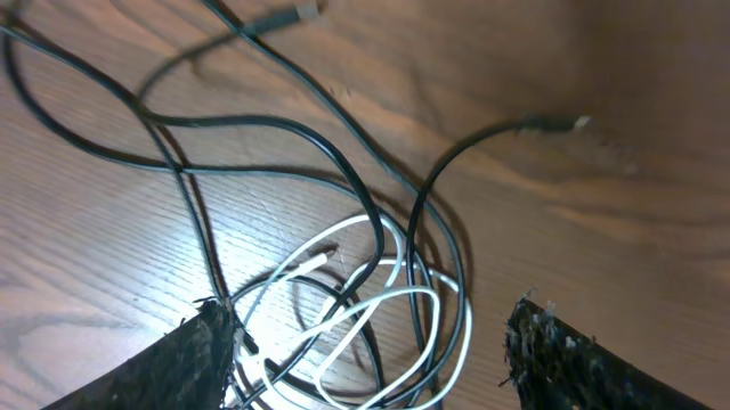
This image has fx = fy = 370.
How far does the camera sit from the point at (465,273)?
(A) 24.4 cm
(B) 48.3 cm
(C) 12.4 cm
(A) 24.4 cm
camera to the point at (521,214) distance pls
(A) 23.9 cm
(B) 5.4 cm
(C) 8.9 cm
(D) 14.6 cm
(A) 23.9 cm
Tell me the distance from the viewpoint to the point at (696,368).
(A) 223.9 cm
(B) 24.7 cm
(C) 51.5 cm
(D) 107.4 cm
(B) 24.7 cm
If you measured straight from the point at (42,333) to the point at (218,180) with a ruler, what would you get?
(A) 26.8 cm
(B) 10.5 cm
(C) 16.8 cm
(C) 16.8 cm
